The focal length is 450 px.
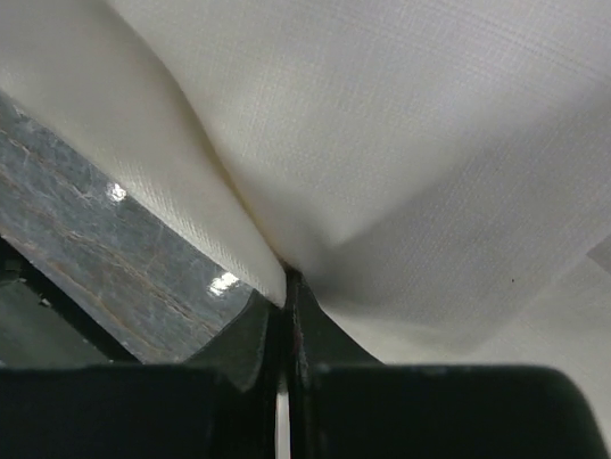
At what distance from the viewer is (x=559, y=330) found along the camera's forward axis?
120mm

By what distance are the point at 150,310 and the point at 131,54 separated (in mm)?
130

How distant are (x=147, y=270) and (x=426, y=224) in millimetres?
122

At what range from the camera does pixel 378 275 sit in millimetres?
126

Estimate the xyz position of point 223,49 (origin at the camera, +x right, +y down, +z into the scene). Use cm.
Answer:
(-1.9, -4.1, 10.0)

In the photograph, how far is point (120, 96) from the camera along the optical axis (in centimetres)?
10.2

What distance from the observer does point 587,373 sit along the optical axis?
125 millimetres

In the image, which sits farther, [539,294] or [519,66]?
[539,294]

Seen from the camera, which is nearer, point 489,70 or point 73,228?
point 489,70

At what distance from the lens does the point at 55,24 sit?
0.311ft

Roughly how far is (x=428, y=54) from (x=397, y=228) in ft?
0.143

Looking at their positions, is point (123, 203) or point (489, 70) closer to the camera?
point (489, 70)

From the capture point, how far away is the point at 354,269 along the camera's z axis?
0.127 m

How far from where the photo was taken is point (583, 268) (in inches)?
4.33

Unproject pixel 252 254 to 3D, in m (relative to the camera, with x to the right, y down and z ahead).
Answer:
(-0.014, 0.007, 0.117)

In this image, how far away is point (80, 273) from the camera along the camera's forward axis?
0.208m

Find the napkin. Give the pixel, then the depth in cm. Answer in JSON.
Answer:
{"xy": [406, 117], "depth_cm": 10.0}

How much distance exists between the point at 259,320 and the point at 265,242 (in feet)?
0.104
